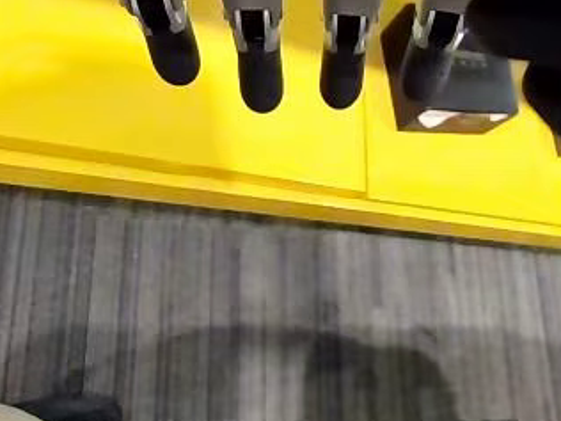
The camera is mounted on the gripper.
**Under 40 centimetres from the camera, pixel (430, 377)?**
No.

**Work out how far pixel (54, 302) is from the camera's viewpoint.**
Approximately 58.0 centimetres.

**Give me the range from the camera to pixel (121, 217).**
Approximately 61.6 centimetres.

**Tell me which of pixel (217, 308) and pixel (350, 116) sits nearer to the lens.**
Pixel (350, 116).

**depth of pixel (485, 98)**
Approximately 47.3 centimetres.

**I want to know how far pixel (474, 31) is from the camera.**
Approximately 6.8 centimetres.

